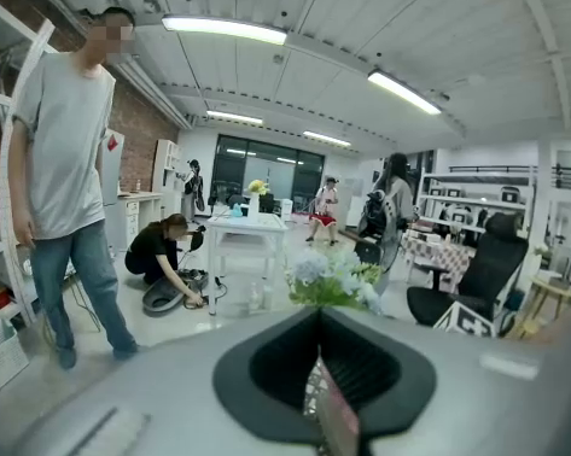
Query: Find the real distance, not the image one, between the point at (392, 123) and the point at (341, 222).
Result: 3.14 m
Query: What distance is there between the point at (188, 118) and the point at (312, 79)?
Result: 3.74 m
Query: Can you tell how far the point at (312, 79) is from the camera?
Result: 2.31 m
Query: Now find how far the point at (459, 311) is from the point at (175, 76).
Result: 4.32 m
